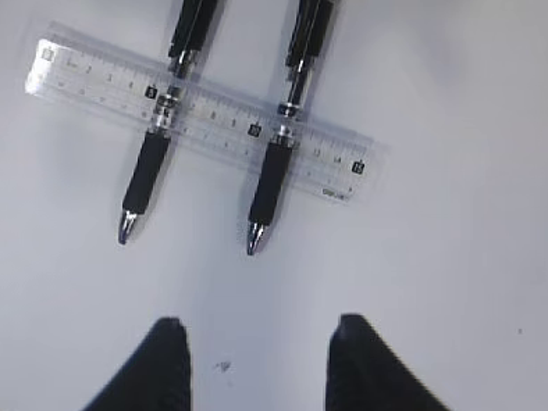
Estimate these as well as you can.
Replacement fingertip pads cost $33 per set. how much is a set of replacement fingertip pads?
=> $33
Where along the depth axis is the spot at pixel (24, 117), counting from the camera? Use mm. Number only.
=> 323
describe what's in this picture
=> Two pens with black grips lie on a pale surface with a clear ruler across them, and two dark gripper fingers show at the bottom edge.
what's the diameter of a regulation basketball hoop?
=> 18 inches (about 46 cm)
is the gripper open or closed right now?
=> It's open, with a clear gap between the fingers.
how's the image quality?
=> Low-res and a bit soft, evenly lit
